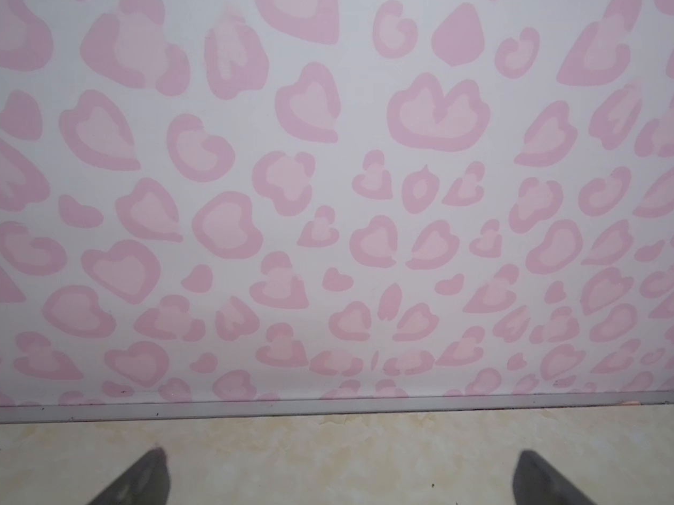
What's the camera depth reading for the back wall near (338, 168)?
35.8 cm or so.
Find the depth of the point at (274, 350).
Maybe 46.3 cm.
Is it the case that the point at (95, 331) is closer to the camera than the point at (537, 17)? Yes or no?
No
Need depth of the point at (488, 299) from the camera.
47.2 cm.
what depth is the point at (162, 125) at
Approximately 31.7 cm.
How far is the point at (434, 468) from where the picture was taken?
It's roughly 44.5 cm from the lens.
